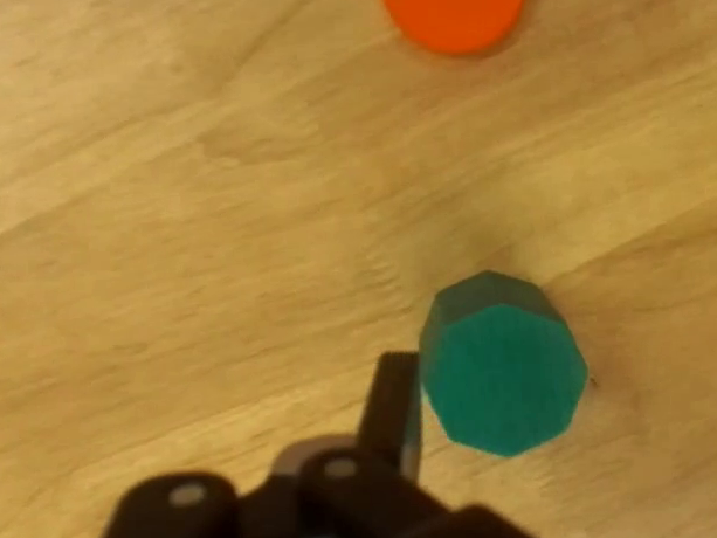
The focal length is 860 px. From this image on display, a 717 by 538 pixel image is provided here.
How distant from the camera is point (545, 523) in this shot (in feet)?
0.81

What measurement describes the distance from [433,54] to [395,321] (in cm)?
7.2

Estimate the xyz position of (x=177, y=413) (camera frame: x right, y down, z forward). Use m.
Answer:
(-0.048, 0.040, 0.244)

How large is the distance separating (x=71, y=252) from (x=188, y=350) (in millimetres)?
39

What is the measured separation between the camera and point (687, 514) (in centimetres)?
24.5

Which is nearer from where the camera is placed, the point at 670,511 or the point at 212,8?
the point at 212,8

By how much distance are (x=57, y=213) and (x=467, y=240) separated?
10.6cm

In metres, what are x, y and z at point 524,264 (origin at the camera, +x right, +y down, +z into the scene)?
(0.046, -0.001, 0.233)

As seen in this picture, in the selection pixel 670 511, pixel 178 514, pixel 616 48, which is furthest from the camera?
pixel 670 511

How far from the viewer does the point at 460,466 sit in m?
0.24

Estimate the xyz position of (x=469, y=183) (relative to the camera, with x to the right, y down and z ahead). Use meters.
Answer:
(0.030, -0.023, 0.229)

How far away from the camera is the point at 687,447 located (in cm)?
24.1

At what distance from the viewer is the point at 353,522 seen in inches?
4.10

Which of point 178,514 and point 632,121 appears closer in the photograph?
point 178,514

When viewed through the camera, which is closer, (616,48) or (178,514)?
(178,514)

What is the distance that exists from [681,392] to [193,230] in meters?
0.14

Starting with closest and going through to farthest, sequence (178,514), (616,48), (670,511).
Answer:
1. (178,514)
2. (616,48)
3. (670,511)

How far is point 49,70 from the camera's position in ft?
0.75

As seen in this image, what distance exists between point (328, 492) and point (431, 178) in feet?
0.43

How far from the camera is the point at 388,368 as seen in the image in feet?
0.48

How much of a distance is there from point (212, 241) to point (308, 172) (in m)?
0.03

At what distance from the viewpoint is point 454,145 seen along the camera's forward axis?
22.8 centimetres

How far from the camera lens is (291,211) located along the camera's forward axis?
232mm
